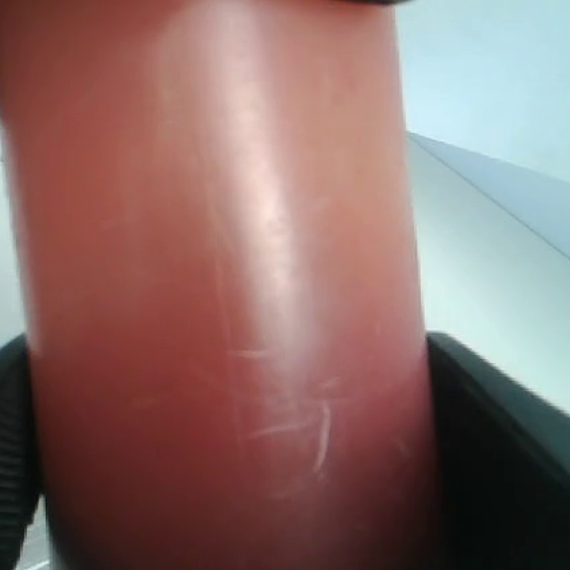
Give the distance from the end effector fingertips to the bottle near x=218, y=282. [inches] Round it.
2 in.
